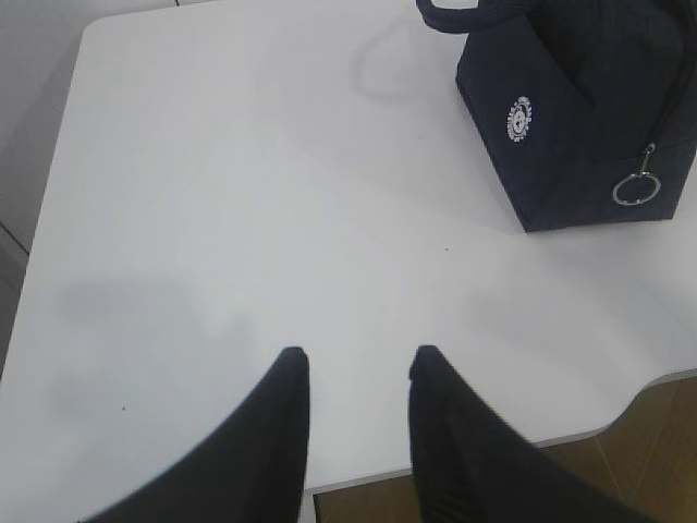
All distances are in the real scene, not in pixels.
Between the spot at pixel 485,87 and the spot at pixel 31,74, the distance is 55.1 cm.
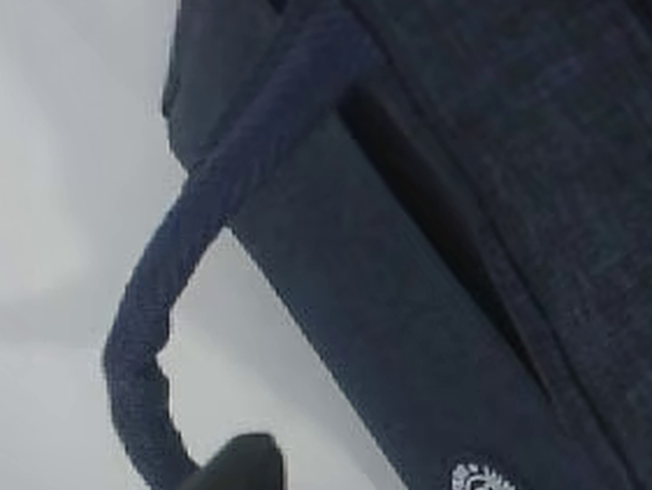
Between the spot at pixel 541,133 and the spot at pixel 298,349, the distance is 20.4 cm.
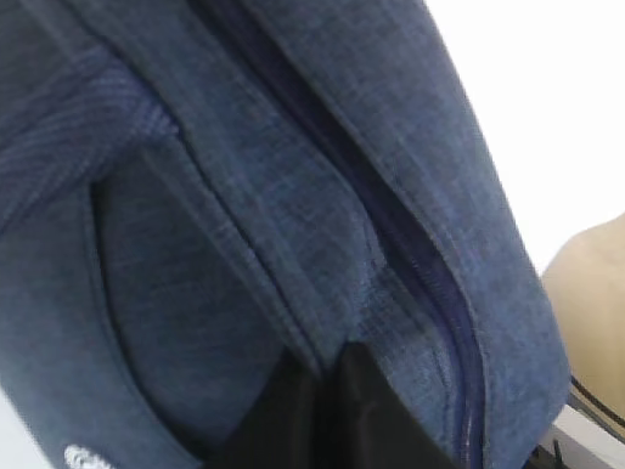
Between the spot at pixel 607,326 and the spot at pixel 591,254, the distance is 14.5 cm.
